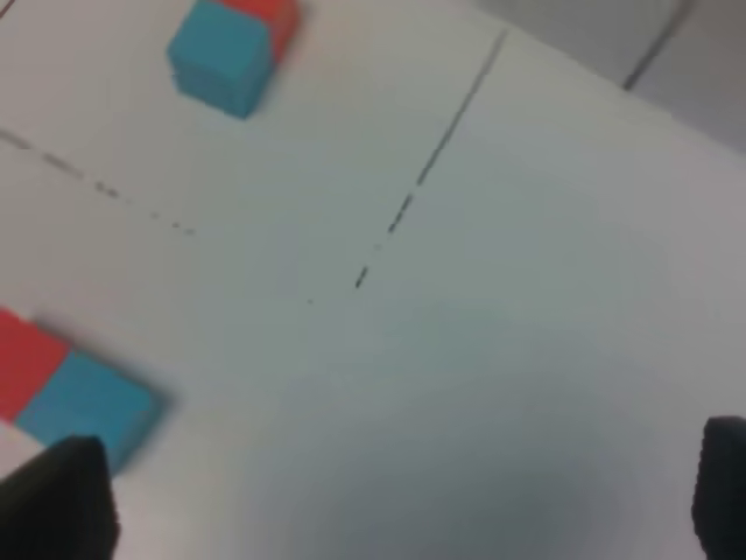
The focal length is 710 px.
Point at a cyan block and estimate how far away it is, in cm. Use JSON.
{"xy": [88, 404], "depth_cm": 31.1}
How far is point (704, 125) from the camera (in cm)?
44.3
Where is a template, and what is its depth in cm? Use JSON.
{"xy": [220, 54], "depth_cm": 37.9}
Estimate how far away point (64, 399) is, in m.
0.310
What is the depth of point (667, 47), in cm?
40.8
